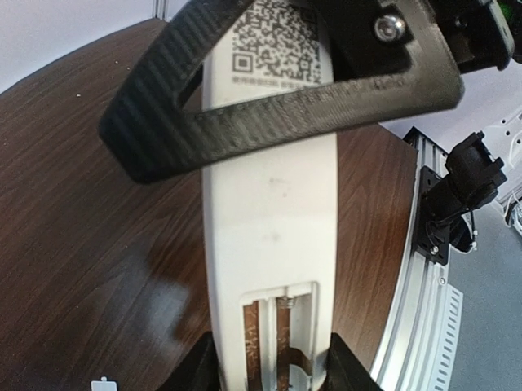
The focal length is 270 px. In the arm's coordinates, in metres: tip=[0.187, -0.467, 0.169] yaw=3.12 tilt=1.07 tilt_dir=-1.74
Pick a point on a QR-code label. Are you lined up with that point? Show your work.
QR-code label: at (276, 34)
Where the gripper would land if it went straight down: (271, 346)
Offset right in the picture ~ -0.021 m
Offset up in the picture ~ 0.056 m
Picture right, in the arm's axes = (cos(yaw), sin(yaw)) = (cos(3.12), sin(3.12)) = (-1.000, 0.022)
Picture up, in the arm's axes = (-sin(yaw), cos(yaw)) = (-0.022, -1.000)
Move = offset right * picture right + offset up * picture up = -0.021 * (-1.000, 0.022) + 0.056 * (-0.022, -1.000) = (0.020, -0.056) m
New position = tip + move = (0.187, -0.467) + (0.020, -0.056) = (0.207, -0.523) m
Length of the move = sqrt(0.020**2 + (-0.056)**2) = 0.059 m
Lined up (within 0.02 m)? 0.059 >= 0.02, so no
